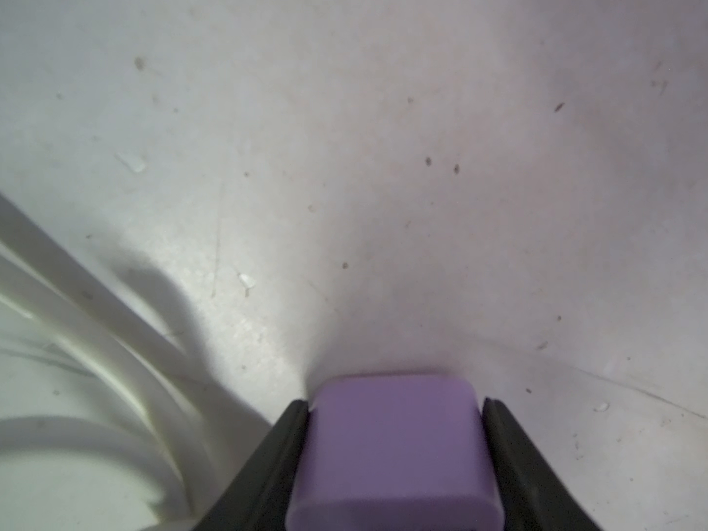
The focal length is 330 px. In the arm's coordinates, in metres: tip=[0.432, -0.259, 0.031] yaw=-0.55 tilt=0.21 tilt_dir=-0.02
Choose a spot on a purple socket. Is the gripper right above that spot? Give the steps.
Purple socket: pixel (395, 453)
Where the gripper would land: (400, 419)
Error right in the picture ≈ -0.004 m
Error up in the picture ≈ 0.009 m, ignoring height (the point only appears below the landing spot because of the viewpoint)
Picture right, in the arm's axes = (cos(yaw), sin(yaw)) = (cos(-0.55), sin(-0.55)) = (0.853, -0.523)
Picture up, in the arm's axes = (-sin(yaw), cos(yaw)) = (0.523, 0.853)
Move = error right · picture right + error up · picture up = -0.004 · (0.853, -0.523) + 0.009 · (0.523, 0.853) = (0.001, 0.010) m
Target = tip + move = (0.432, -0.259) + (0.001, 0.010) = (0.433, -0.249) m
Distance to move = √(0.001² + 0.010²) = 0.010 m
Lined up (within 0.02 m)? 0.010 < 0.02, so yes
